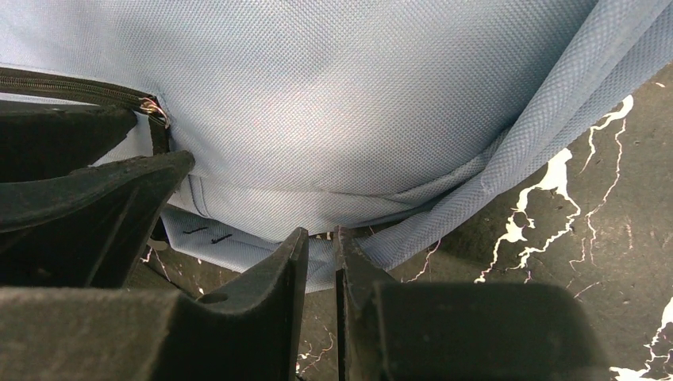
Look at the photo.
Query: I'd like to know which is nearer the camera: pixel x=648, y=335 or pixel x=270, y=290.
Result: Pixel x=270, y=290.
Query: Do you think pixel x=459, y=246 or pixel x=517, y=134 is closer to the camera?
Result: Pixel x=517, y=134.
Query: Camera-wise, pixel x=312, y=327 or pixel x=631, y=179, which is closer?
Result: Pixel x=631, y=179.
Query: From this vantage point, how far off is pixel x=378, y=175, in centimeters?
Result: About 14.0 centimetres.
Query: Between pixel x=459, y=246 and pixel x=312, y=327, how far is it, in centimeters?
Result: About 12.1 centimetres.
Query: Straight-line distance, pixel x=517, y=134 to pixel x=648, y=335, in centimeters?
Result: About 11.2 centimetres.
Query: Give an estimate of the distance between pixel x=378, y=175 and pixel x=631, y=179. (in centimeters)
Result: About 9.8 centimetres.
